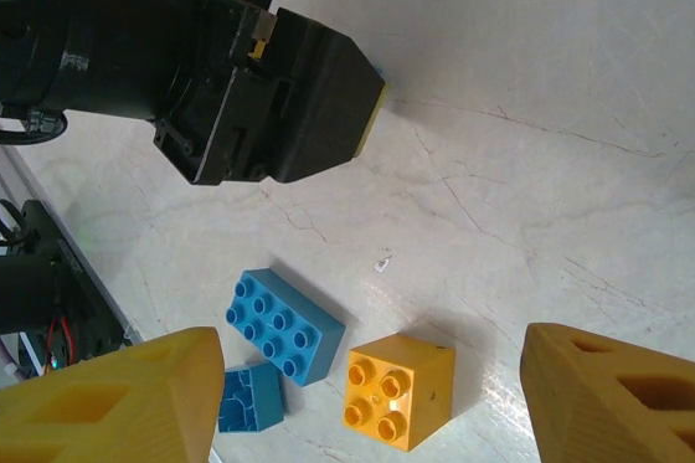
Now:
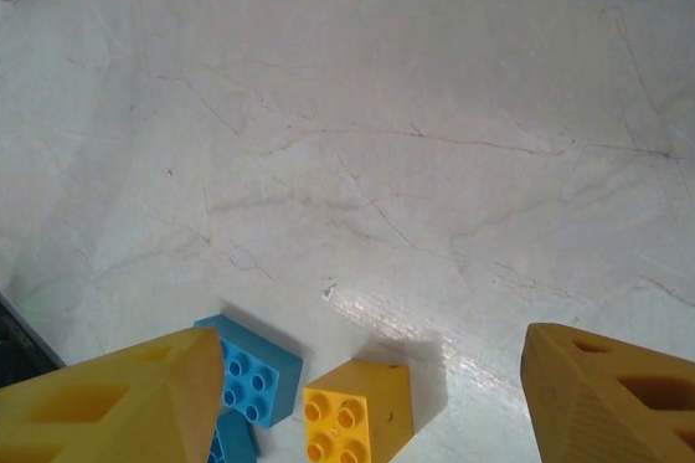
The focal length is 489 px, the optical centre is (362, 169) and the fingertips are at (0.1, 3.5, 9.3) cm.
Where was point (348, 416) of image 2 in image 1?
[393, 385]
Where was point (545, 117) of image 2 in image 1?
[647, 115]
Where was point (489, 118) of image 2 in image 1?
[584, 109]
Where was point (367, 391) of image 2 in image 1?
[414, 365]
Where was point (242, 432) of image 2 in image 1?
[274, 386]
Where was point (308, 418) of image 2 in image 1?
[351, 381]
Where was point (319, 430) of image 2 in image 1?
[360, 394]
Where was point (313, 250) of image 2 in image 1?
[374, 219]
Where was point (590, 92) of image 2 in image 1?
out of view
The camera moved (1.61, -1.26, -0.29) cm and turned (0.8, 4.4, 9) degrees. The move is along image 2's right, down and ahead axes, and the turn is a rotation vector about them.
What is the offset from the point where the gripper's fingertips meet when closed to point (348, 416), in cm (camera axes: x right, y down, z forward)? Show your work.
Same point in image 1: (393, 385)
Lens distortion: small
With the camera's turn undone = (393, 385) rotated by (-0.8, -4.4, -9) degrees = (390, 388)
Shift in x = 390 - 348 = 42 px
Pixels from centre = 390 - 362 = 28 px
Depth = (focal length * move right - pixels from centre * move ahead) / shift = (489 * 1.61 - 28 * (-0.29)) / 42 = (787.29 - (-8.12)) / 42 = 795.41 / 42 = 18.9 cm
Right of the camera = (x - centre x) * depth / focal length = (348 - 362) * 18.9 / 489 = -0.5 cm
Down from the camera = (y - centre y) * depth / focal length = (416 - 169) * 18.9 / 489 = 9.5 cm
From the fingertips = (right, down, depth) - fingertips = (-0.5, 9.5, 18.9) - (0.1, 3.5, 9.3) = (-0.6, 6.0, 9.6) cm
Between the fingers? no
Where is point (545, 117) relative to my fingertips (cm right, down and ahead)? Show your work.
Same point in image 1: (647, 115)
Lens distortion: small
With the camera's turn undone = (647, 115) rotated by (-0.8, -4.4, -9) degrees = (588, 85)
Shift in x = 588 - 545 = 43 px
Pixels from centre = 588 - 362 = 226 px
Depth = (focal length * move right - pixels from centre * move ahead) / shift = (489 * 1.61 - 226 * (-0.29)) / 43 = (787.29 - (-65.54)) / 43 = 852.83 / 43 = 19.8 cm
Right of the camera = (x - centre x) * depth / focal length = (545 - 362) * 19.8 / 489 = 7.4 cm
Down from the camera = (y - centre y) * depth / focal length = (117 - 169) * 19.8 / 489 = -2.1 cm
From the fingertips = (right, down, depth) - fingertips = (7.4, -2.1, 19.8) - (0.1, 3.5, 9.3) = (7.3, -5.6, 10.5) cm
Between the fingers? no
